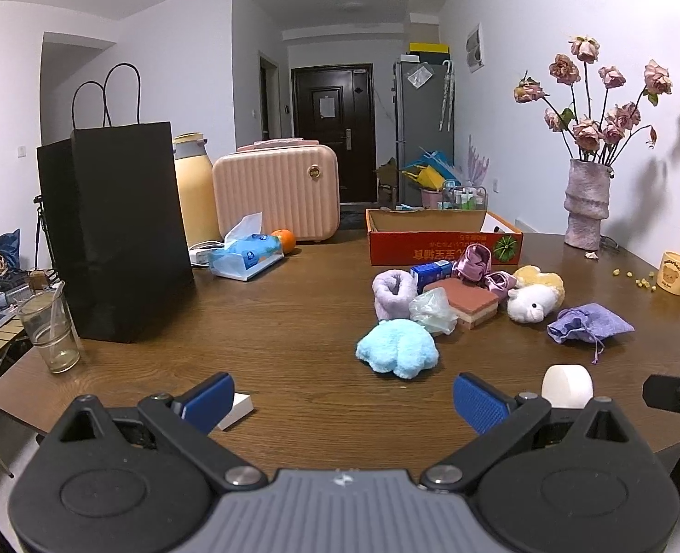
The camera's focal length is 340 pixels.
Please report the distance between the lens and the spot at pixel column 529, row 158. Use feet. about 5.0ft
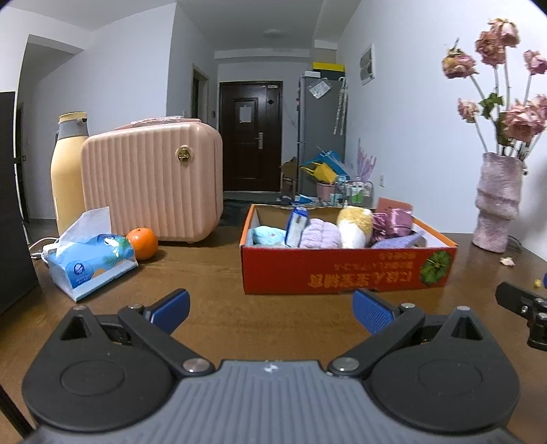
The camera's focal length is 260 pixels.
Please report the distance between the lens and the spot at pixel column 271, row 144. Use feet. about 15.4ft
